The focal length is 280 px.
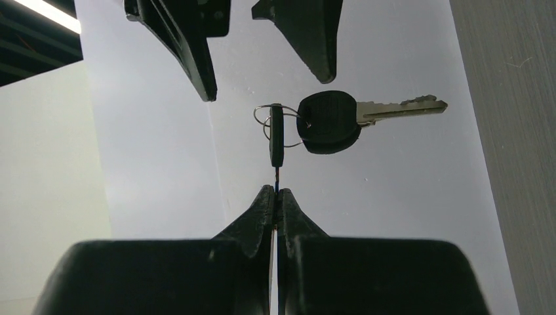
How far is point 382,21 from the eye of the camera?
628mm

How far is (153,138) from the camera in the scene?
754 mm

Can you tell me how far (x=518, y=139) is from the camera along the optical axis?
0.445m

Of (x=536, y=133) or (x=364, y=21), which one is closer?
(x=536, y=133)

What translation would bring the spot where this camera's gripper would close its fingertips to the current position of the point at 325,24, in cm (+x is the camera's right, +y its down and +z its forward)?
(3.1, -9.8, 1.8)

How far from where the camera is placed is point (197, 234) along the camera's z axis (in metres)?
0.725

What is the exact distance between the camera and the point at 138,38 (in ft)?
2.500

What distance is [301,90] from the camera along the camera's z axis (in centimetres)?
66.6

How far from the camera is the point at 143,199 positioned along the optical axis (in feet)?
2.498

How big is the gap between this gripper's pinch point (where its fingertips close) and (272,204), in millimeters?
35

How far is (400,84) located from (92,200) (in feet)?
3.118

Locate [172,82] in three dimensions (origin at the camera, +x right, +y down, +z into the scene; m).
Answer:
(-0.277, -0.202, 0.741)

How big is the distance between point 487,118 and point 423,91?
13.4cm

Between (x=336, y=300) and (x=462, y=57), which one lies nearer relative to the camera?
(x=336, y=300)

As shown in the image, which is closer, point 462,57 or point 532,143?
point 532,143

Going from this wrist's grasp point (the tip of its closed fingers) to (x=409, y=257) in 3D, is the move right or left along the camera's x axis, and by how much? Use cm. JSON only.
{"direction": "right", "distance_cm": 1.8}

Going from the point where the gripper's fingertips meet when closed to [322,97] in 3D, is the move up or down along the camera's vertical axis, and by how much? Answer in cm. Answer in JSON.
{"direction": "up", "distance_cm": 5.0}

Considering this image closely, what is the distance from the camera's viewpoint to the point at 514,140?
0.458 m

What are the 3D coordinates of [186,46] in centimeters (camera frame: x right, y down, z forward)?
(-4.6, -5.7, 14.2)

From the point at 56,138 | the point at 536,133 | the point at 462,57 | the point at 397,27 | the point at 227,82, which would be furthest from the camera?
the point at 56,138

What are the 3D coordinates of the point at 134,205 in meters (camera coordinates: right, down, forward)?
(-0.389, 0.124, 0.768)

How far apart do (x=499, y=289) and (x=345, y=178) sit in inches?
15.06

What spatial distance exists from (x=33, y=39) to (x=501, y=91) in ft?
7.610

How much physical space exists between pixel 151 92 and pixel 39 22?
1631mm

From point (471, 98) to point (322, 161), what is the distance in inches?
12.87

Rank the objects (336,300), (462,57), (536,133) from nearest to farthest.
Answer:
(336,300), (536,133), (462,57)

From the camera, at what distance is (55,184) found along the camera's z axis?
921 mm
